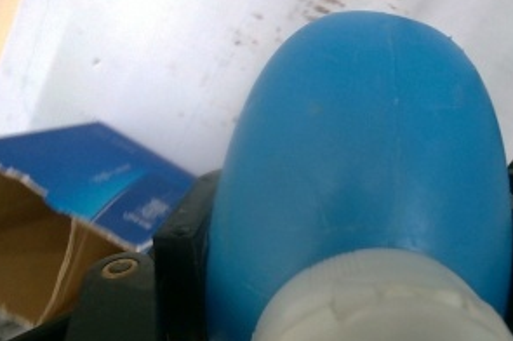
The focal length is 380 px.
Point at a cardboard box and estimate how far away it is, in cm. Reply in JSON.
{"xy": [54, 199], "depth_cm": 25.2}
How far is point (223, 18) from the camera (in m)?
0.366
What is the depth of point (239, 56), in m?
0.373
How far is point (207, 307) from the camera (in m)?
0.078
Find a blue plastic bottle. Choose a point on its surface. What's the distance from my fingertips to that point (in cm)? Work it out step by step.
Where the fingertips would meet: pixel (335, 194), depth: about 11.4 cm
Blue plastic bottle: pixel (366, 166), depth: about 7.2 cm
Forward = object depth - fingertip depth = 7.2 - 11.4 = -4.2 cm
Right of the fingertips: about 0.2 cm
Down from the fingertips: about -0.8 cm
Straight-line distance = sqrt(forward^2 + right^2 + down^2) = sqrt((-4.2)^2 + 0.2^2 + (-0.8)^2) = 4.3 cm
